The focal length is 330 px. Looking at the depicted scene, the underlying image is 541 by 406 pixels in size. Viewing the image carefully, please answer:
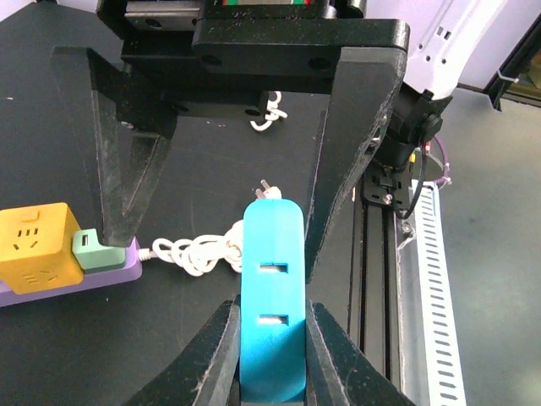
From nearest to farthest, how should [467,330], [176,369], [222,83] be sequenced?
[176,369], [222,83], [467,330]

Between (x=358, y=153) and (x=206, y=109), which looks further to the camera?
(x=206, y=109)

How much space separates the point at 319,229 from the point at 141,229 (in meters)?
0.348

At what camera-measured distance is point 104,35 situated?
0.656m

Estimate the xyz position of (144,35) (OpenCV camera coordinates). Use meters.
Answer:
(-0.053, -0.071, 0.136)

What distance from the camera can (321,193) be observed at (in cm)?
11.0

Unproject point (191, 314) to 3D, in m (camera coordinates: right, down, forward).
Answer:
(-0.087, 0.118, 0.360)

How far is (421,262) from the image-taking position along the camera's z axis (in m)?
0.438

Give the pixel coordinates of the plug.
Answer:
(100, 251)

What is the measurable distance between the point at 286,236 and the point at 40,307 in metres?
0.367

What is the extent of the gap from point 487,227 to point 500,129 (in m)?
0.273

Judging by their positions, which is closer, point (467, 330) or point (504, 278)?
point (467, 330)

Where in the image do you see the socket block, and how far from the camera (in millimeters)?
[273, 295], 83 millimeters

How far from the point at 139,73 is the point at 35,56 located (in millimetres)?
607

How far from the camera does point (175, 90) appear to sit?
0.161m

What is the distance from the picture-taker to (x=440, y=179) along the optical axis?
0.533 metres

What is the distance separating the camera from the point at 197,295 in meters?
0.373

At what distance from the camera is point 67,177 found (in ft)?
1.452

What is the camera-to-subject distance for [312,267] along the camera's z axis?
0.119m
